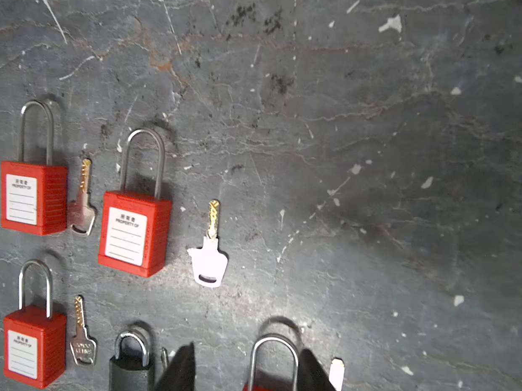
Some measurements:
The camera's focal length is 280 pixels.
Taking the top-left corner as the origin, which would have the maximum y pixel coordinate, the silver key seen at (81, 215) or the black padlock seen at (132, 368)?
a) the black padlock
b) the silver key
a

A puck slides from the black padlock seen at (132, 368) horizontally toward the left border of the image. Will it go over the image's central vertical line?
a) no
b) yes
a

